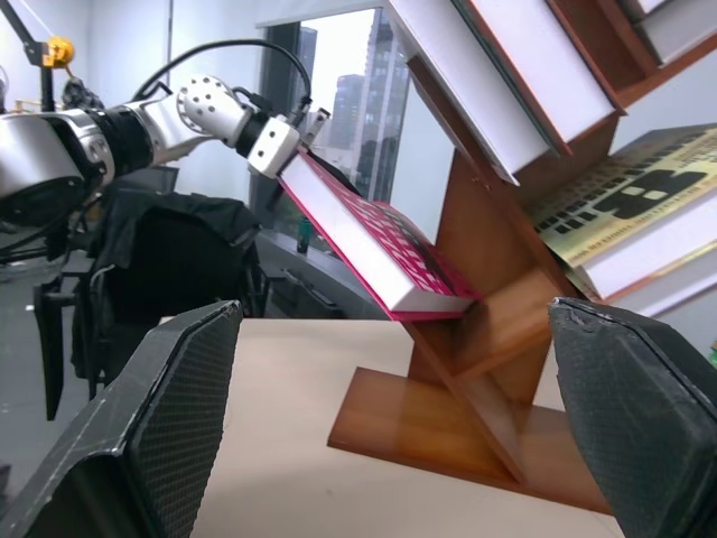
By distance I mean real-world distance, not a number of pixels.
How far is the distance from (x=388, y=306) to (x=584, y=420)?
24.1 cm

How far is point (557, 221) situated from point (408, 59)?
186 millimetres

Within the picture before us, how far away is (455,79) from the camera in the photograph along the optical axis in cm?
27.8

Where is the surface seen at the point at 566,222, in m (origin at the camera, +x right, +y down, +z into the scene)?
(0.179, -0.040, 0.370)

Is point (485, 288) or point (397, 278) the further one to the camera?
point (485, 288)

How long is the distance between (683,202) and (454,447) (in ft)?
0.964

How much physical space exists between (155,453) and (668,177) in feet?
1.222

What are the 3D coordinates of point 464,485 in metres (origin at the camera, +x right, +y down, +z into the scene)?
(0.101, 0.196, 0.400)

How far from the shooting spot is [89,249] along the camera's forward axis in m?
1.166

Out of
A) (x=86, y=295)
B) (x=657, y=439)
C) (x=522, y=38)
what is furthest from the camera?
(x=86, y=295)

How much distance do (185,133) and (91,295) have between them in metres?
0.914

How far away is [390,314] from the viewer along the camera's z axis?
0.325 metres

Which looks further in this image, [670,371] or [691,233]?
[691,233]

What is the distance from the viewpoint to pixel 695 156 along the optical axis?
31.9 centimetres

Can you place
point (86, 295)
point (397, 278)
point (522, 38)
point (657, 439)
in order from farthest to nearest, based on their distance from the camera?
point (86, 295), point (397, 278), point (522, 38), point (657, 439)

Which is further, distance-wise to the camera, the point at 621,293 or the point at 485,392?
the point at 485,392

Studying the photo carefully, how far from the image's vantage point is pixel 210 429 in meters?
0.081

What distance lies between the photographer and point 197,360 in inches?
2.98

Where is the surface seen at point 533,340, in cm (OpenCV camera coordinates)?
(15.2, 5.9, 37.3)

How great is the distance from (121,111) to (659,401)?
45.8 centimetres

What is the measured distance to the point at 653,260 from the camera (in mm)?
281

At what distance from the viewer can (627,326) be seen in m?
0.076

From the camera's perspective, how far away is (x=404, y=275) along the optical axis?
1.070 ft
